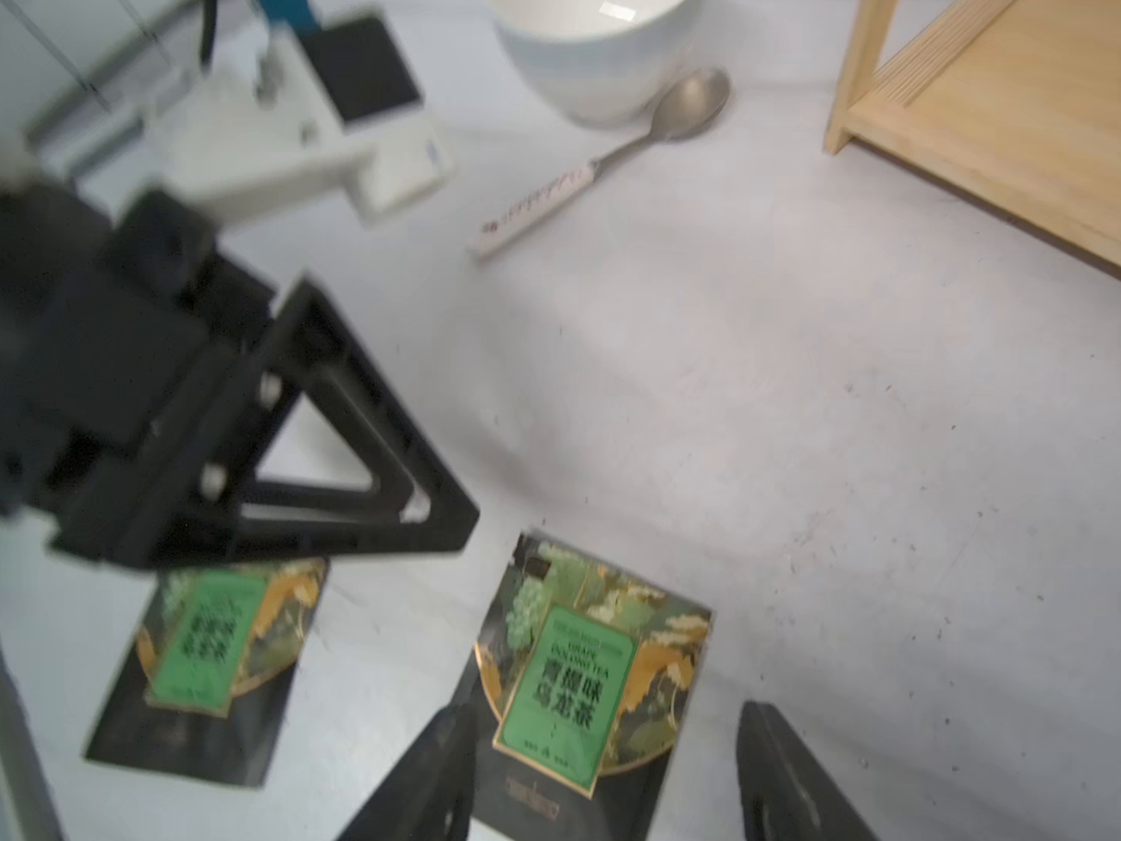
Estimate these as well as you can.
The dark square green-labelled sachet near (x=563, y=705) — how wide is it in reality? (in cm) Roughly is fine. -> 4 centimetres
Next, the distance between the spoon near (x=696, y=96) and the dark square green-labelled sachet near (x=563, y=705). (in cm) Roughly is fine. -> 31 centimetres
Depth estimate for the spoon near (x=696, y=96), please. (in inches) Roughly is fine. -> 12 inches
